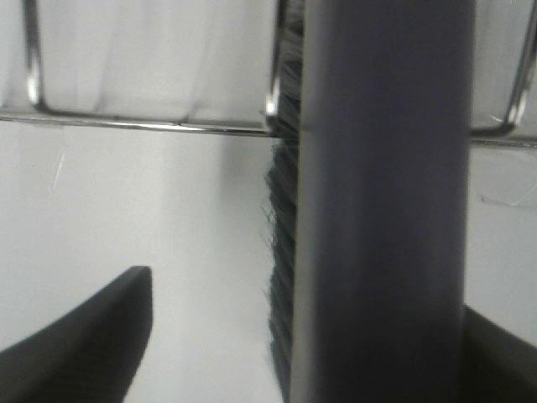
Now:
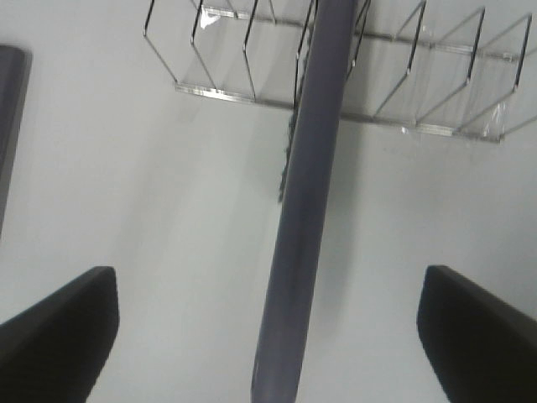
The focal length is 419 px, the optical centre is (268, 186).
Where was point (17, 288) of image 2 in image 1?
out of view
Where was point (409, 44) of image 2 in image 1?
out of view
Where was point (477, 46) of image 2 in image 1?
out of view
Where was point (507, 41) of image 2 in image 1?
out of view
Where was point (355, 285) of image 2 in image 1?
out of view
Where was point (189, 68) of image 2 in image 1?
[16, 69]
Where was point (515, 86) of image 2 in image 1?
out of view
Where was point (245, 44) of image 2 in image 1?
out of view
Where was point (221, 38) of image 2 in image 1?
out of view
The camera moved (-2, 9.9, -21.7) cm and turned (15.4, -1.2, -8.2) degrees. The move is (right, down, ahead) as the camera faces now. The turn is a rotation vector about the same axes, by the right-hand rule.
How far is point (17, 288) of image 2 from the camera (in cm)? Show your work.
Match in image 1: out of view, so can't triangulate
Estimated depth ≈ 39.7 cm
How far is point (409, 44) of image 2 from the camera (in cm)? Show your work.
Match in image 1: out of view, so can't triangulate
Estimated depth ≈ 39.2 cm
